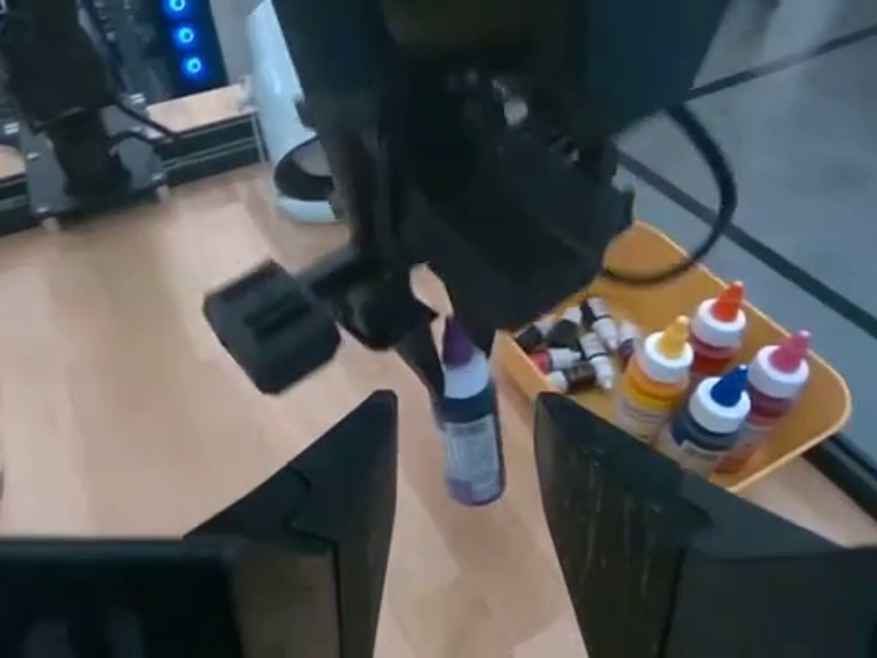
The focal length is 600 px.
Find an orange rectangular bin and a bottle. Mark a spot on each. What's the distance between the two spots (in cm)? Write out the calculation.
Orange rectangular bin: at (642, 253), depth ≈ 44.9 cm
Bottle: at (698, 437), depth ≈ 32.7 cm
Difference across the image ≈ 11.8 cm
Depth difference = 44.9 - 32.7 = 12.2 cm
Total distance = √(difference across the image² + depth difference²) = √(11.8² + 12.2²) = 17.0 cm
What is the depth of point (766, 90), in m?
2.613
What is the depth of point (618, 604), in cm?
7.7
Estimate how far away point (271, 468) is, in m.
0.399
